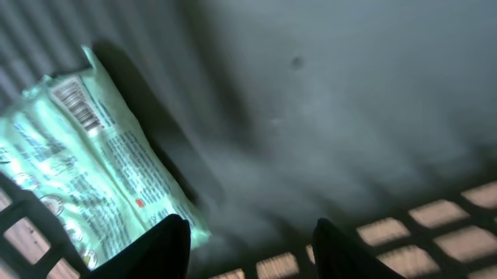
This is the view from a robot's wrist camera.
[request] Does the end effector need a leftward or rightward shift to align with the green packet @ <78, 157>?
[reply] left
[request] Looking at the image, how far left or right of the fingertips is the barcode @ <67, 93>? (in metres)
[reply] 0.091 left
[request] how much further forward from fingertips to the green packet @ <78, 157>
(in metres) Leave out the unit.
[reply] 0.044
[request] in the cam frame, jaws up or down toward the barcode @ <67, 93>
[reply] up
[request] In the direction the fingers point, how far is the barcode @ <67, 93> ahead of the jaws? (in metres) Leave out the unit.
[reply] 0.052
